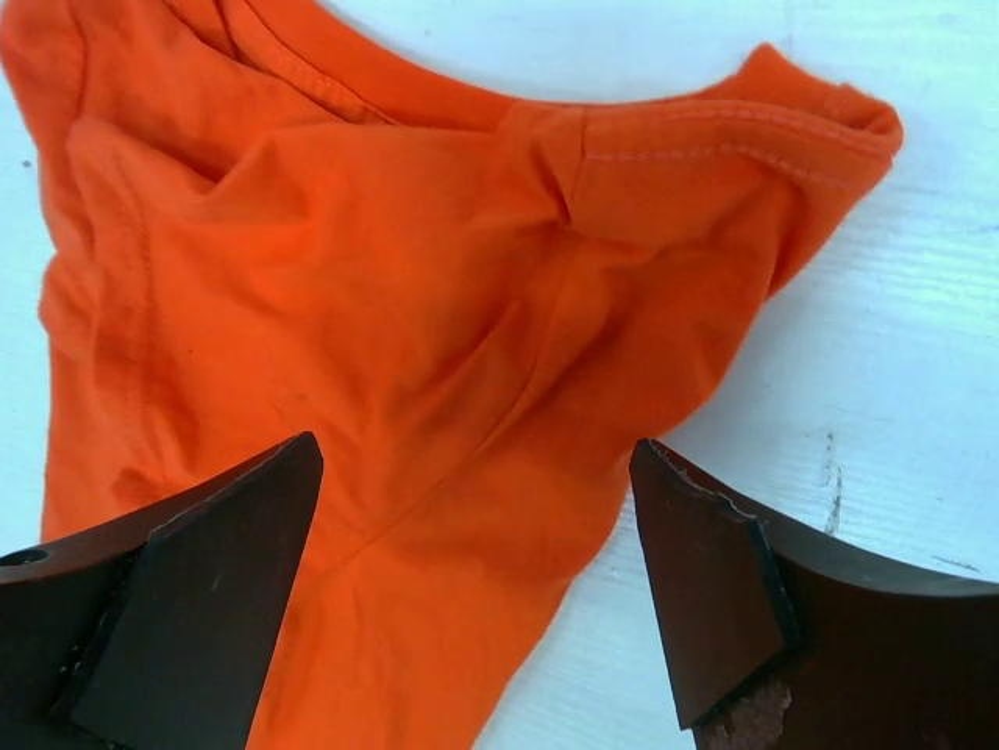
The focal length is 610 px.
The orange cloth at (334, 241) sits 0.08 m from the gripper's fingertips.
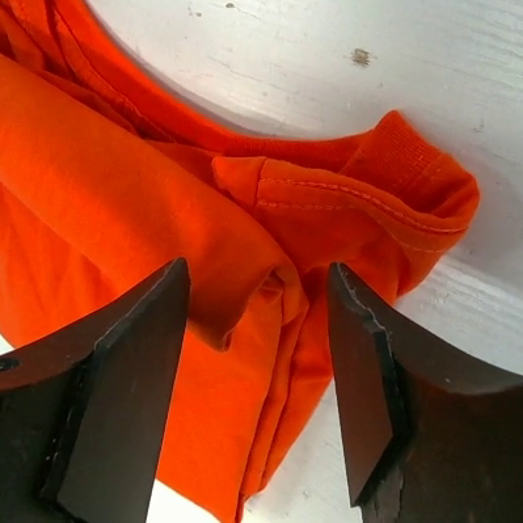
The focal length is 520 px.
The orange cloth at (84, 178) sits 0.07 m from the gripper's fingertips.
